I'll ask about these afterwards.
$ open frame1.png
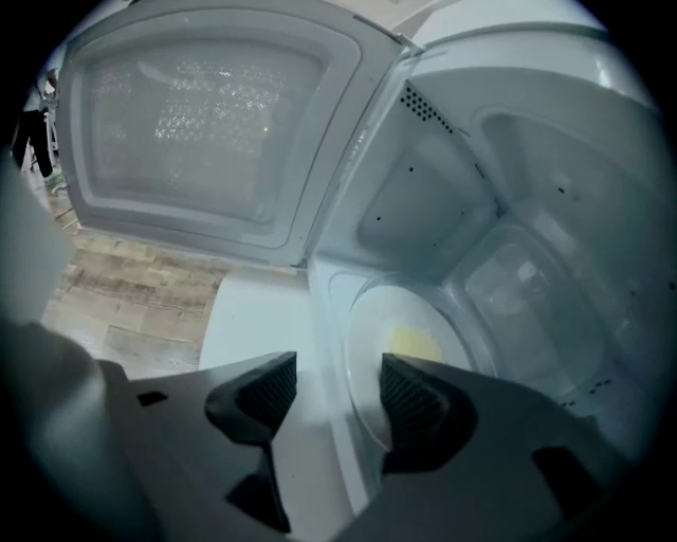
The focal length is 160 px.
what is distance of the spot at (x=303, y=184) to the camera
Approximately 124mm.

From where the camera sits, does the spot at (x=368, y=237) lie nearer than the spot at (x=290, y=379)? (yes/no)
no

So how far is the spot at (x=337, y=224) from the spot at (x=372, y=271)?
roughly 76mm

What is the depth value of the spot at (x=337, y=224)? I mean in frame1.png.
Depth: 152mm.

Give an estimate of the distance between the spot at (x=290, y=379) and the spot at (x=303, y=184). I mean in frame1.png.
Approximately 145mm.

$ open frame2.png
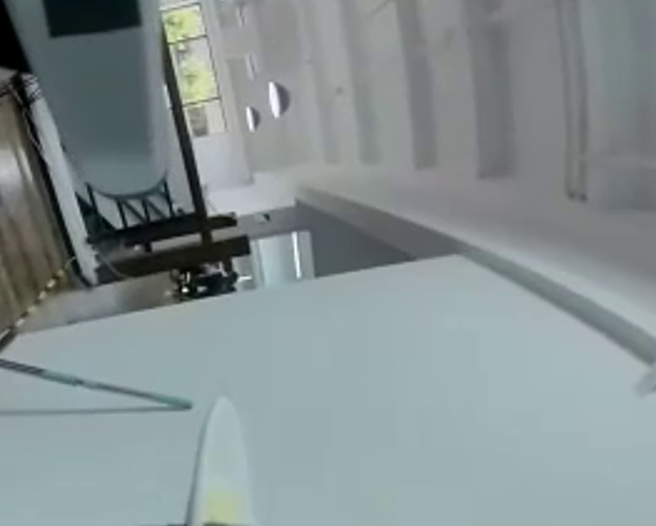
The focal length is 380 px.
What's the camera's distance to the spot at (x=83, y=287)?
Somewhere near 2411mm.

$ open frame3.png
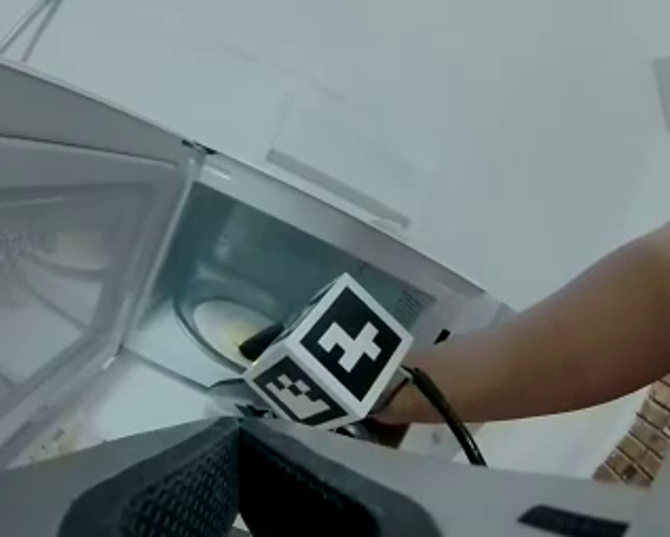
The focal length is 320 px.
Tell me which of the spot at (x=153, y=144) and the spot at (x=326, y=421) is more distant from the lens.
Looks like the spot at (x=326, y=421).

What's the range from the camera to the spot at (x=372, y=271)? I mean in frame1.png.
Depth: 196mm.

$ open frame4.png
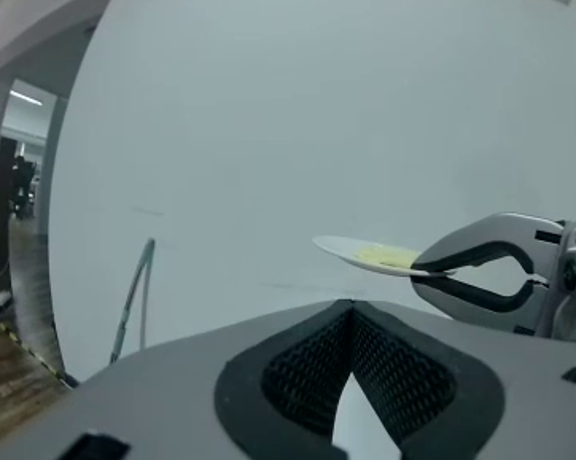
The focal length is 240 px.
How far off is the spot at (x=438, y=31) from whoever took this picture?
Close to 472mm.

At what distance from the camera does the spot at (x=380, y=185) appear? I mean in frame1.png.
The camera is 131mm from the spot at (x=380, y=185).

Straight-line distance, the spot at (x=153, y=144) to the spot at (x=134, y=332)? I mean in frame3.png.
Close to 218mm.

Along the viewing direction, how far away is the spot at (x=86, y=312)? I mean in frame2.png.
Roughly 2064mm.

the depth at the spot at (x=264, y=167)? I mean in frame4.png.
About 647mm from the camera.

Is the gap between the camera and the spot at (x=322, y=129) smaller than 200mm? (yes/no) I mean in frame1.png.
yes

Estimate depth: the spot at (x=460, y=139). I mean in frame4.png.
Close to 499mm.

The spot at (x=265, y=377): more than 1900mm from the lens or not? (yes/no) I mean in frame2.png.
no

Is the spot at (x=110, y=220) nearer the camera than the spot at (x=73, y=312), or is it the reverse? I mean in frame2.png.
Looks like the spot at (x=73, y=312).

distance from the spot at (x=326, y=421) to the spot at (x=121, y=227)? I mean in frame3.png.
roughly 190mm

